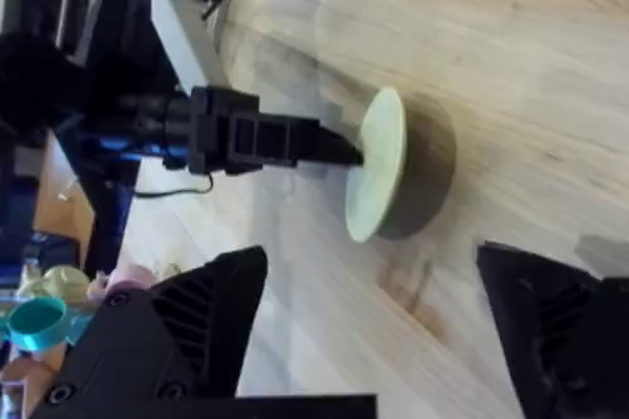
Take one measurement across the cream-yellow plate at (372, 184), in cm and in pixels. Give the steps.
Real span ≈ 10.8 cm
Opposite edges: (359, 240), (396, 90)
Span in pixels = √((396 - 359)² + (240 - 90)²) = 154 px
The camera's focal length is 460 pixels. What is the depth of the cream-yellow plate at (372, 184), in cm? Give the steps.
Depth = focal length × real span / span in pixels = 460 × 10.8 / 154 = 32.3 cm
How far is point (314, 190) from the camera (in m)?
0.436
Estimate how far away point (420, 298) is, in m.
0.340
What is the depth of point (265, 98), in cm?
50.3
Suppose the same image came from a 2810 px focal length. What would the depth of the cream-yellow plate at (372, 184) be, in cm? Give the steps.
Depth = focal length × real span / span in pixels = 2810 × 10.8 / 154 = 197.1 cm
